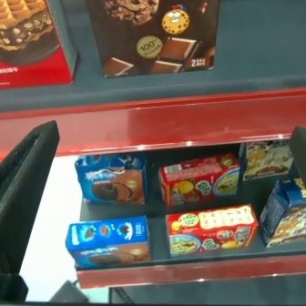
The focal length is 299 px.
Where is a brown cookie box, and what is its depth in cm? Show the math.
Pixel: (155, 24)
Endpoints: (93, 30), (216, 30)
Size in the image = 216 − 93 = 123 px
Actual size ≈ 8.1 cm
Distance from the camera = focal length × actual size / size in the image = 299 × 8.1 / 123 = 19.7 cm
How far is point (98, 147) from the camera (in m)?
0.221
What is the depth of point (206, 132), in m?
0.221
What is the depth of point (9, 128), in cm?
21.1
